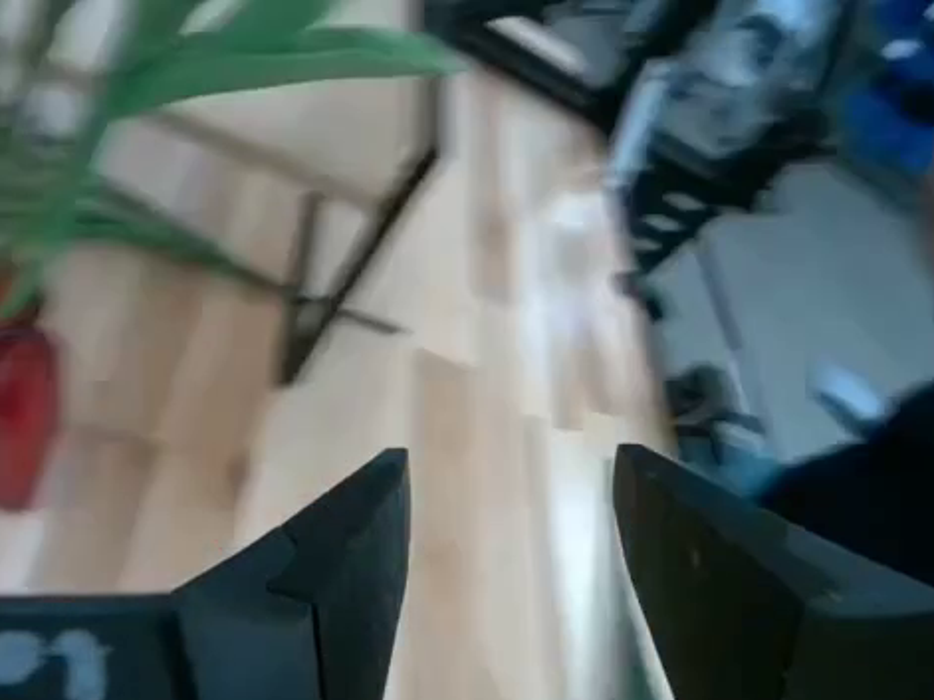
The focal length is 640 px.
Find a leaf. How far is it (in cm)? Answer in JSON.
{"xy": [330, 52], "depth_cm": 17.9}
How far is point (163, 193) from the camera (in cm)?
39.5
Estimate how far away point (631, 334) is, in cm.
58.8
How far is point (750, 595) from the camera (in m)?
0.067
